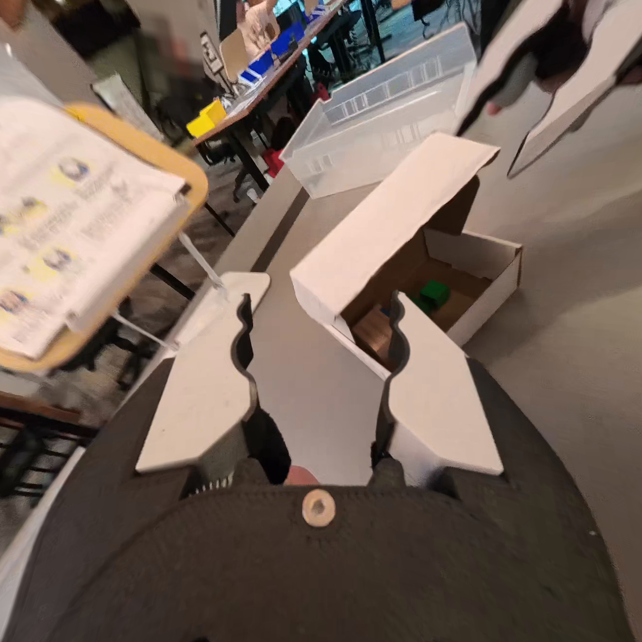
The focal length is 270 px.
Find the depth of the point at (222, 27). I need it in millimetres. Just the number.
1932

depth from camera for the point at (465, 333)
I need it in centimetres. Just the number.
24.2

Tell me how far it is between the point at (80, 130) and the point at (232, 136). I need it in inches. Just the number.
87.4

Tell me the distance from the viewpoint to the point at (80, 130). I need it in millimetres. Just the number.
375

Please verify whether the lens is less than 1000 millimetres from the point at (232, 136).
no

